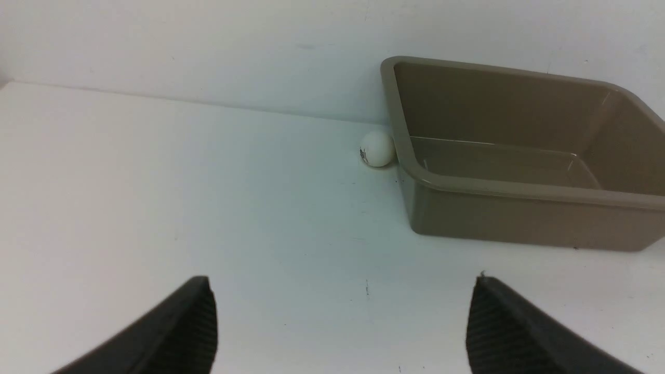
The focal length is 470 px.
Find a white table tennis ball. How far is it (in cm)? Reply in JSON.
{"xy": [377, 146], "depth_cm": 50.7}
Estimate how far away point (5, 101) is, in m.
0.52
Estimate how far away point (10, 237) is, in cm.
38.4
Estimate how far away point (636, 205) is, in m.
0.39
